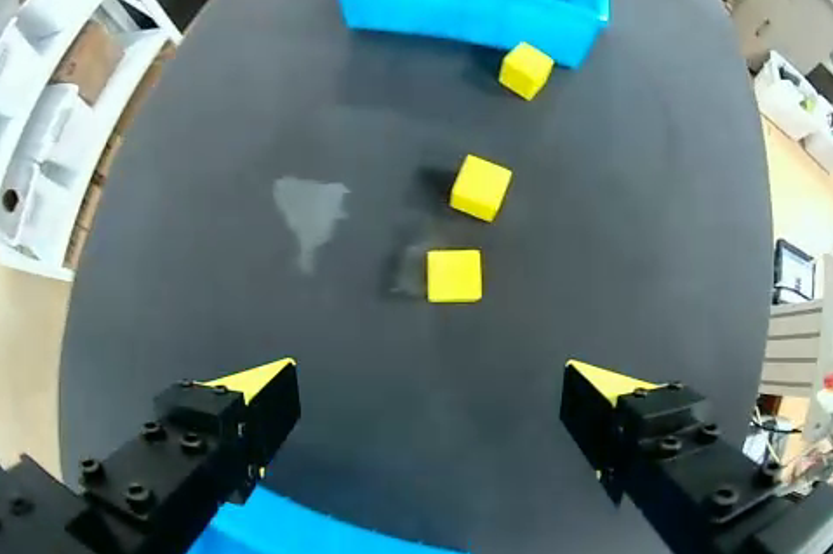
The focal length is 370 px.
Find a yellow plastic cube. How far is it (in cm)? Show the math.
Pixel: (479, 186)
Opposite edges: (456, 178), (503, 197)
Span in the image = sqrt((503 - 456)^2 + (197 - 178)^2) = 51 px
Actual span: about 3.2 cm
Distance = focal length * actual span / span in the image = 370 * 3.2 / 51 = 23.2 cm
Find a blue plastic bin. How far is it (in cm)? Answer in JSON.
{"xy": [484, 13], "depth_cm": 25.3}
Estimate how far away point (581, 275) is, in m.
0.246
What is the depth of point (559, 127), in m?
0.276
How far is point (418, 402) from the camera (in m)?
0.226
